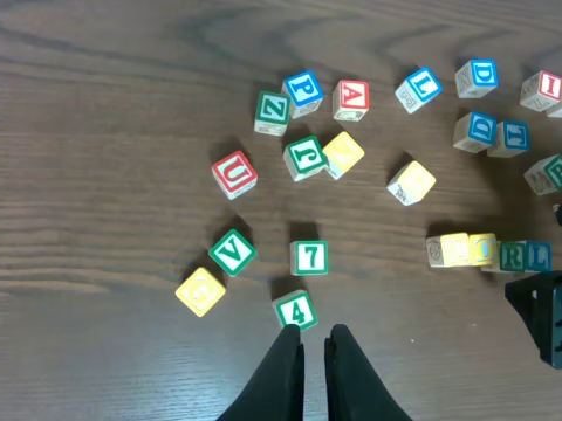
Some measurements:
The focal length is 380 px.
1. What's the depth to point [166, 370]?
0.34 metres from the camera.
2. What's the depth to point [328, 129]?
0.39 metres from the camera.
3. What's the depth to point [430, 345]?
0.37 metres from the camera.
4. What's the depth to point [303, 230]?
0.37 metres from the camera.
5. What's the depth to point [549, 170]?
0.38 metres from the camera.
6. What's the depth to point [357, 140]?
0.39 metres from the camera.
